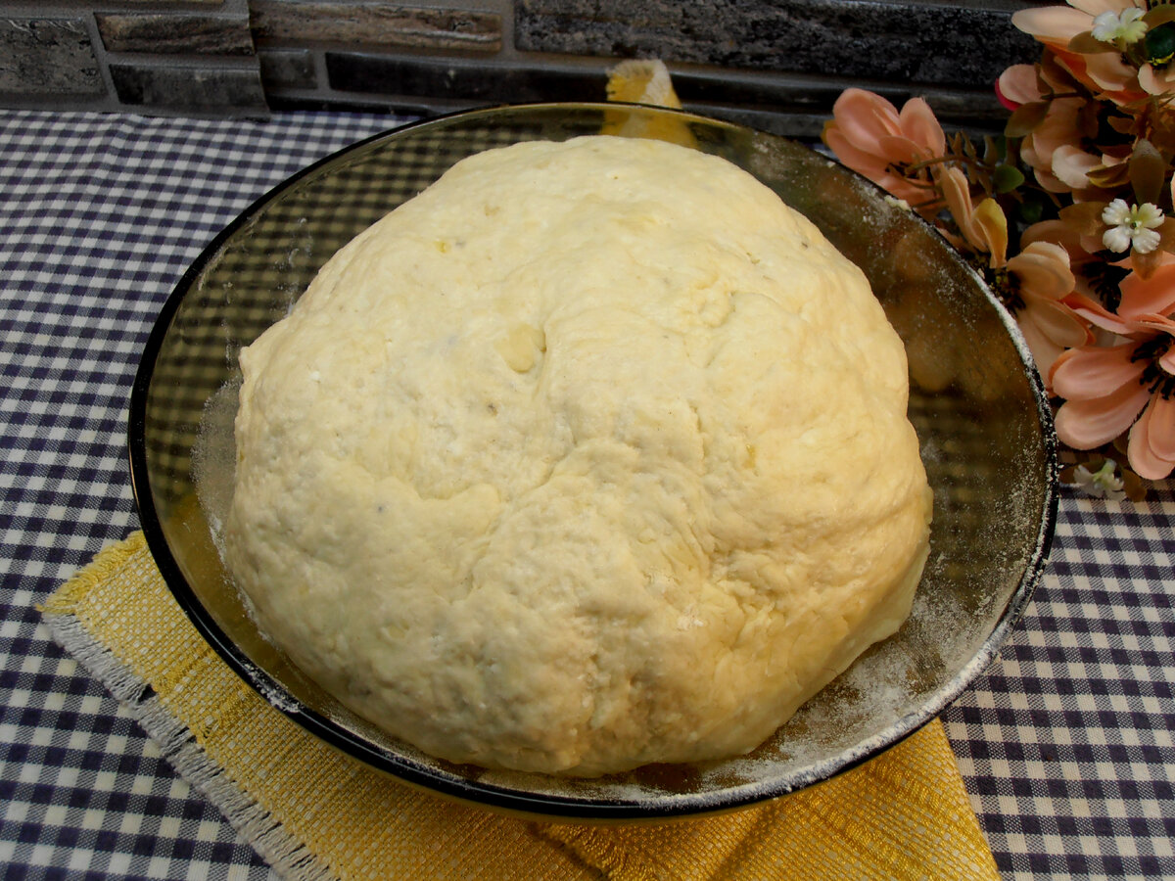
Input: Who's closer to the camera, the ball of dough or the glass bowl?
Output: The ball of dough
Input: Who's closer to the camera, the spot at 612,15 or the dark glass bowl rim?
Output: The dark glass bowl rim
Input: Who's closer to the camera, the spot at 650,602 or the spot at 12,658?
Output: The spot at 650,602
Input: Find the depth of the spot at 660,481. I need it in cm.
Output: ~34.5 centimetres
Input: Find the real distance, not the image one, between the ball of dough at 578,465 and the dark glass bowl rim at 500,793. I need it in cm.
Output: ~8.8 centimetres
Input: The glass bowl at 947,413 to the spot at 12,658, how far in cm?
Output: ~32.3 centimetres
